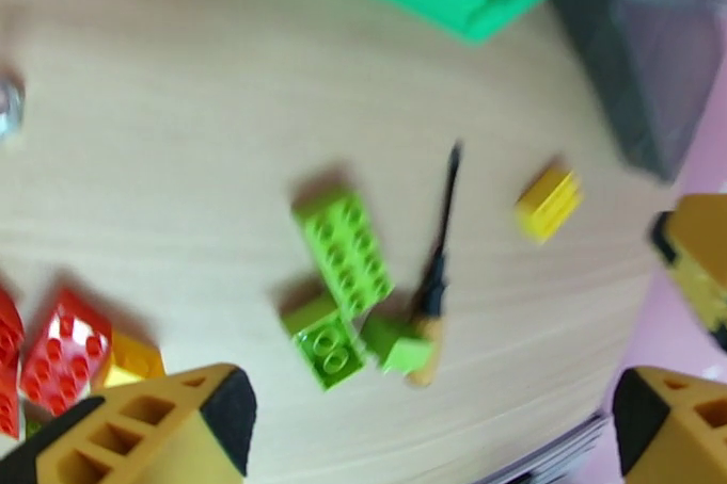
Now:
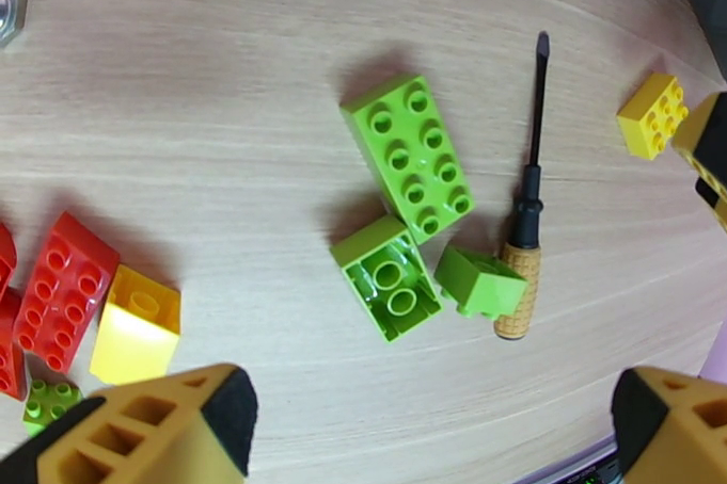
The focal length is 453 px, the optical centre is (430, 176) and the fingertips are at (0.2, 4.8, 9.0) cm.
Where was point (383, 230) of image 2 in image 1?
[322, 308]
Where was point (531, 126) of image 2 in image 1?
[441, 219]
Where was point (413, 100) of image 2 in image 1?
[350, 215]
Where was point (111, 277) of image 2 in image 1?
[108, 343]
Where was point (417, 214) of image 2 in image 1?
[349, 298]
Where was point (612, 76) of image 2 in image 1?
[514, 172]
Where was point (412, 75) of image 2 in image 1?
[349, 188]
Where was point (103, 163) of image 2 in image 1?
[97, 249]
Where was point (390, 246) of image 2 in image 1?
[327, 321]
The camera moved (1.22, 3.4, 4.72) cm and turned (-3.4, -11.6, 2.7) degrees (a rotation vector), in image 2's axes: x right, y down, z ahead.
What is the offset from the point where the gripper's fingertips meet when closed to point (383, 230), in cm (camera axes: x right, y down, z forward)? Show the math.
In image 1: (322, 308)
Lens distortion: too large to triangulate
Estimated depth ≈ 18.3 cm
Right of the camera = (x - centre x) * depth / focal length = (383 - 430) * 18.3 / 453 = -1.9 cm
Down from the camera = (y - centre y) * depth / focal length = (230 - 176) * 18.3 / 453 = 2.2 cm
From the fingertips = (right, down, depth) - fingertips = (-1.9, 2.2, 18.3) - (0.2, 4.8, 9.0) = (-2.1, -2.6, 9.3) cm
Is that point where the fingertips would close? no
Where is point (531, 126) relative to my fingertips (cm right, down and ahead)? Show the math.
In image 1: (441, 219)
Lens distortion: small
With the camera's turn undone = (441, 219) rotated by (3.4, 11.6, -2.7) degrees = (536, 190)
Parallax in y = 190 - 126 = 64 px
Pixels from centre = 190 - 176 = 14 px
Depth = (focal length * move down - pixels from centre * move ahead) / parallax = (453 * 3.4 - 14 * 4.72) / 64 = (1540.2 - 66.08) / 64 = 1474.12 / 64 = 23.0 cm
Right of the camera = (x - centre x) * depth / focal length = (531 - 430) * 23.0 / 453 = 5.1 cm
Down from the camera = (y - centre y) * depth / focal length = (126 - 176) * 23.0 / 453 = -2.5 cm
From the fingertips = (right, down, depth) - fingertips = (5.1, -2.5, 23.0) - (0.2, 4.8, 9.0) = (4.9, -7.3, 14.0) cm
Is that point where the fingertips would close? no
